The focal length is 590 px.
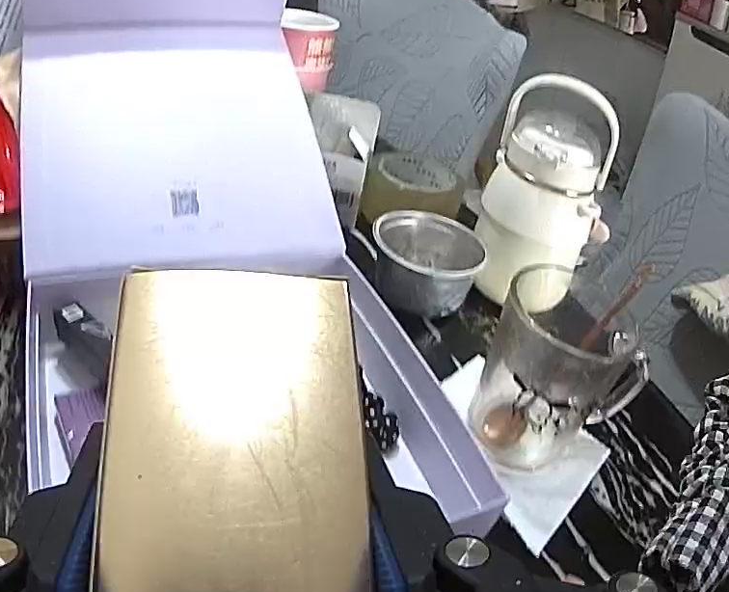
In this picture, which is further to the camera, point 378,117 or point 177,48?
point 378,117

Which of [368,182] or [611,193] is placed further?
[611,193]

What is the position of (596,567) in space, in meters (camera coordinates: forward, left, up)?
(0.319, -0.151, -0.162)

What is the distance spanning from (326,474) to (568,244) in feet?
1.35

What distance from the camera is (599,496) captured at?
14.42 inches

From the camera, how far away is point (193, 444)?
96mm

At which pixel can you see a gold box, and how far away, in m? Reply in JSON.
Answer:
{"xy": [231, 548], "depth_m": 0.087}

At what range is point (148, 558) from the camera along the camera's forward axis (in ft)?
0.27

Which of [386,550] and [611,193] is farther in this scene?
[611,193]

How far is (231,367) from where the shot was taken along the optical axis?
106mm

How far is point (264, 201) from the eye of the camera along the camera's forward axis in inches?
16.24

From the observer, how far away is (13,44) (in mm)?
424

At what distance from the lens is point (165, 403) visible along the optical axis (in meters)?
0.10

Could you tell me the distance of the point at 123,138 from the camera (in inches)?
15.12

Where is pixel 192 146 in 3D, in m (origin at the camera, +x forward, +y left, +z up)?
(0.404, 0.122, 0.109)

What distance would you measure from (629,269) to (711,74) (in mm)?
1227

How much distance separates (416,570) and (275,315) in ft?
0.18

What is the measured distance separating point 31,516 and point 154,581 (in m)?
0.03
